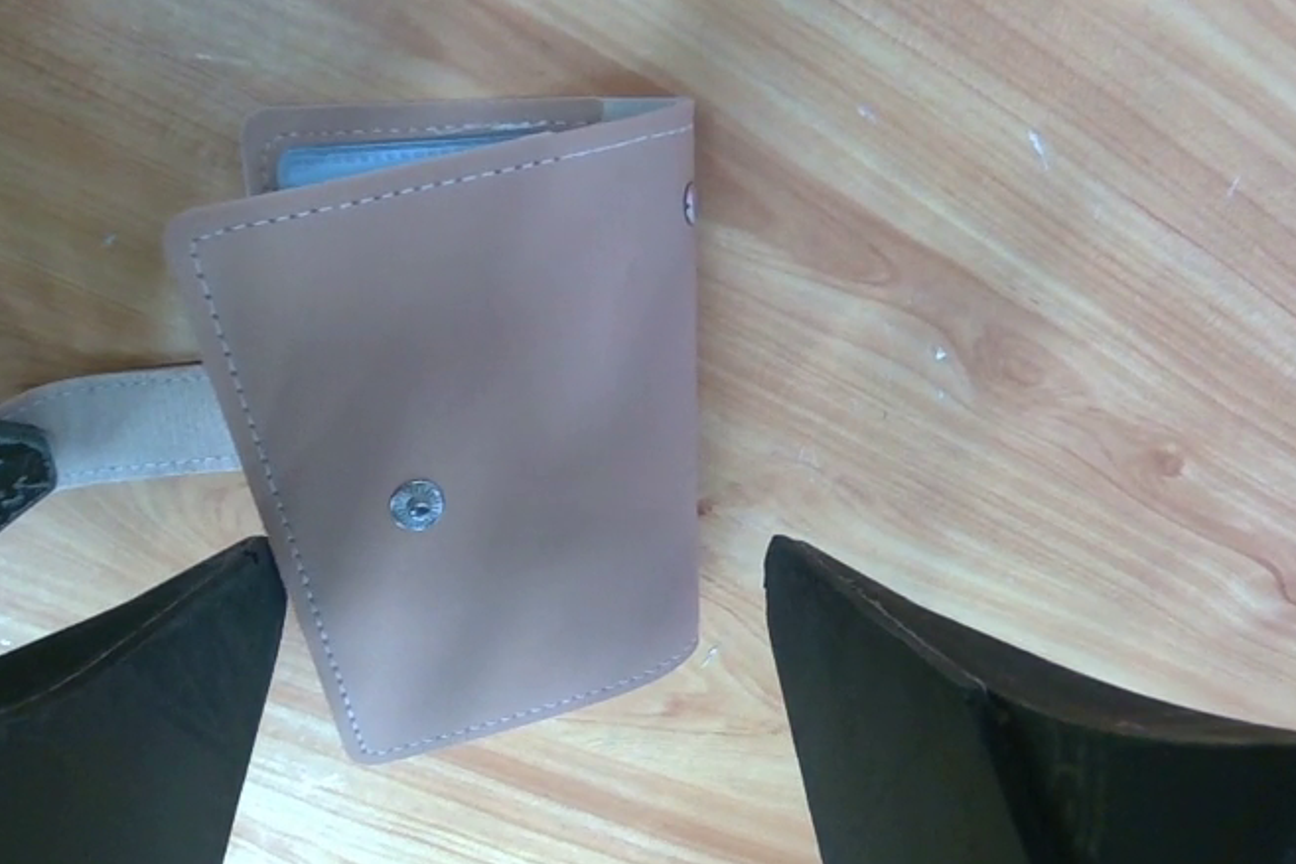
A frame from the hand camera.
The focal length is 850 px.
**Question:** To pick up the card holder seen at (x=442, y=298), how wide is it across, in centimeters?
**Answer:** Something like 7.9 centimeters.

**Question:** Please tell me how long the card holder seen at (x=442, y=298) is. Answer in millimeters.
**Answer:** Around 116 millimeters long.

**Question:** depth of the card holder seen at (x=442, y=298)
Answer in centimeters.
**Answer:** Roughly 12.9 centimeters.

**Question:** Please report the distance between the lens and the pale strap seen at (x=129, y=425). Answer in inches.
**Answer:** Roughly 6.2 inches.

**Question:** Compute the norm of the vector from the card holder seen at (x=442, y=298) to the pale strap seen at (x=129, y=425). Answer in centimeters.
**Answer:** Roughly 6.9 centimeters in a straight line.

